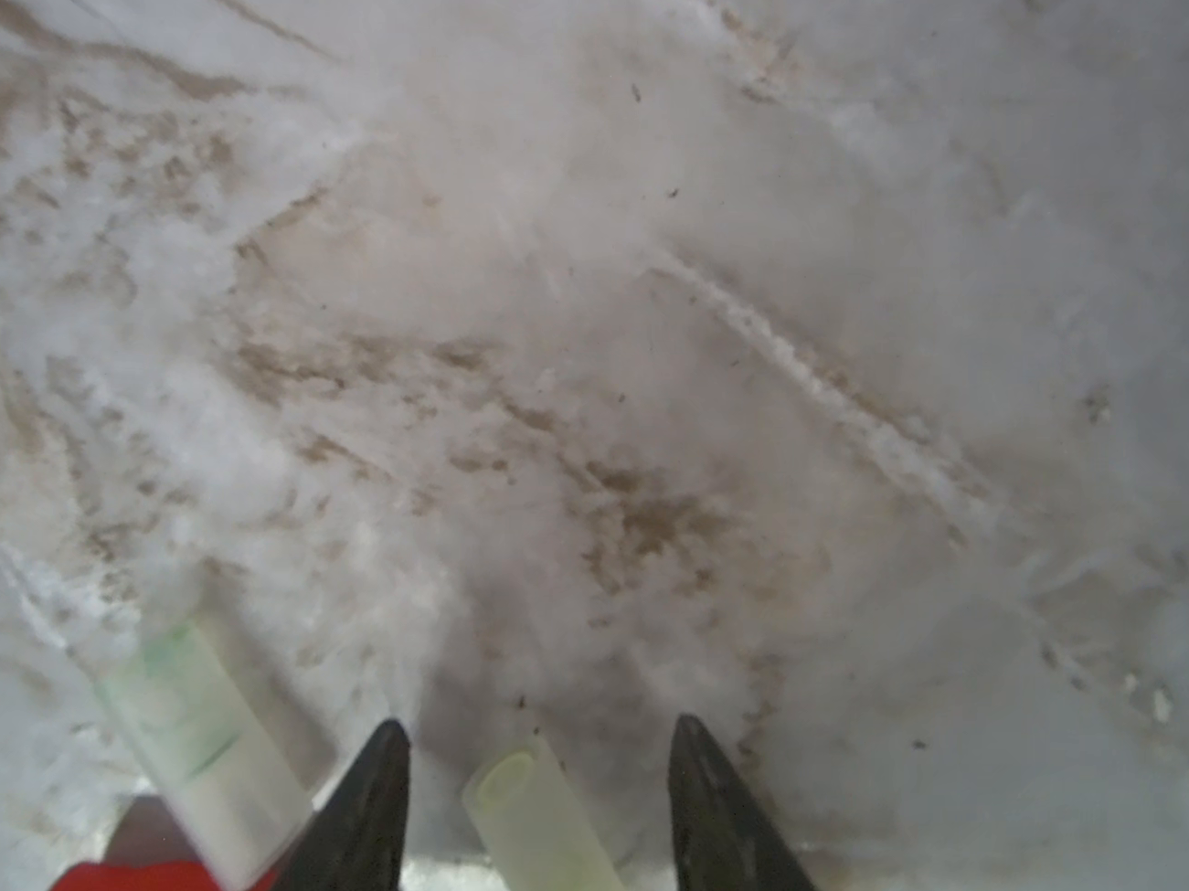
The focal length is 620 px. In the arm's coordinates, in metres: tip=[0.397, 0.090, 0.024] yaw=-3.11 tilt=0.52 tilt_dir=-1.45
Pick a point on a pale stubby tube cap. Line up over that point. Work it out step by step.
Pale stubby tube cap: at (519, 800)
Going straight down, the gripper lands at: (535, 728)
Gap right in the image ≈ -0.002 m
Gap up in the image ≈ -0.011 m
Image right, in the arm's axes = (cos(yaw), sin(yaw)) = (cos(-3.11), sin(-3.11)) = (-1.000, -0.032)
Image up, in the arm's axes = (-sin(yaw), cos(yaw)) = (0.032, -1.000)
Move = gap right * image right + gap up * image up = -0.002 * (-1.000, -0.032) + (-0.011) * (0.032, -1.000) = (0.002, 0.011) m
Target = tip + move = (0.397, 0.090) + (0.002, 0.011) = (0.399, 0.101) m
Length of the move = sqrt(0.002^2 + 0.011^2) = 0.011 m
Lined up to begin with (within 0.02 m)? 0.011 < 0.02, so yes
